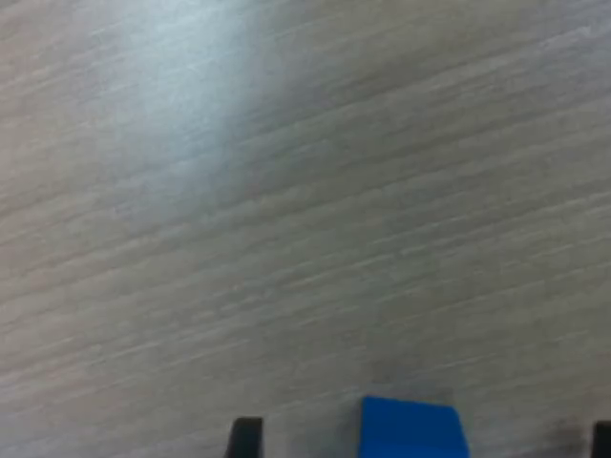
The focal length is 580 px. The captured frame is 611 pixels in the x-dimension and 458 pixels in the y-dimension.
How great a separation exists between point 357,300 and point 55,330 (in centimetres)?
9.1

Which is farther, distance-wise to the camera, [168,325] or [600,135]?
[168,325]

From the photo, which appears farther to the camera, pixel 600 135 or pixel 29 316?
pixel 29 316

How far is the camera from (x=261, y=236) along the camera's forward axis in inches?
6.50

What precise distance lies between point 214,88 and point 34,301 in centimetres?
8.4

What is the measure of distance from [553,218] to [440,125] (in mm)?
38

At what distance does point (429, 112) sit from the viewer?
15.5 centimetres

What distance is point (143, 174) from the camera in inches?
6.61

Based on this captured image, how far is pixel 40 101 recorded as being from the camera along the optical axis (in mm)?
170

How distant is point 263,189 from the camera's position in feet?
0.537

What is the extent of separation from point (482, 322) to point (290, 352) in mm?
54

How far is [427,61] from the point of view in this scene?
0.506ft

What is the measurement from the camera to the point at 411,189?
15.8cm

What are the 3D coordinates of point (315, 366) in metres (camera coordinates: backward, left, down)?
(-0.167, -0.003, 0.039)

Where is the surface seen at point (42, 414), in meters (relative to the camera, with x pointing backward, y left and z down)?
(-0.180, 0.080, 0.056)

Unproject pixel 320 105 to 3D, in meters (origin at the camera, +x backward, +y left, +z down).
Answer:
(-0.159, -0.004, -0.034)

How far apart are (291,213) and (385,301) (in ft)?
0.117

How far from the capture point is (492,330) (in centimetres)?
15.9

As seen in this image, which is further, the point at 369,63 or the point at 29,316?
the point at 29,316

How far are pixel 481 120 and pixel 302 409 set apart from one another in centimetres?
9.5

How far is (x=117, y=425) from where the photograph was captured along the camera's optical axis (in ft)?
0.581
